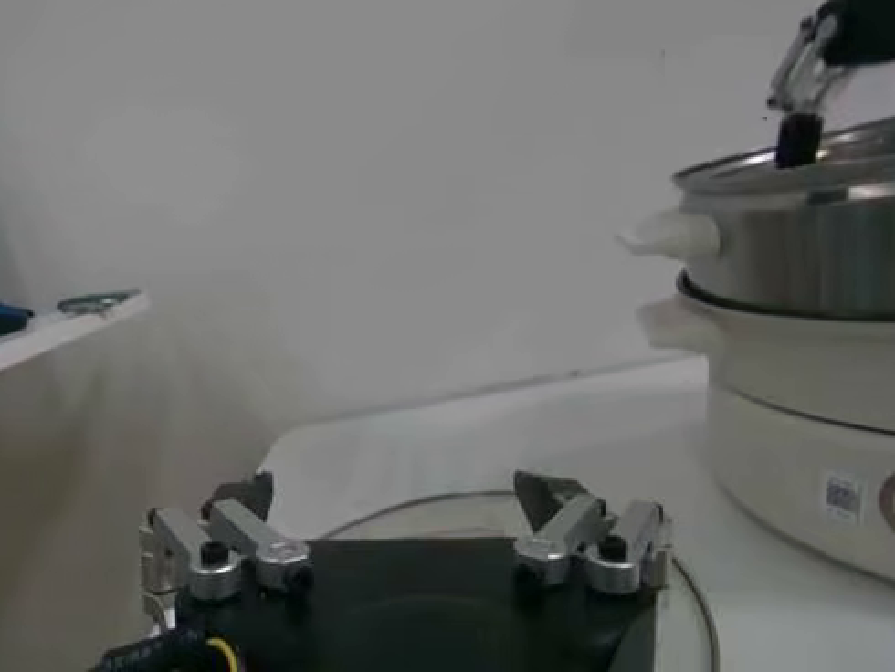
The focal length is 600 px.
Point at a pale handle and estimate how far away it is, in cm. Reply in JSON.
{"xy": [676, 234], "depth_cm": 35.1}
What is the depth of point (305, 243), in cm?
71.1
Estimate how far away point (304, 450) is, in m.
0.67
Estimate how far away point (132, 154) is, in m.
0.71
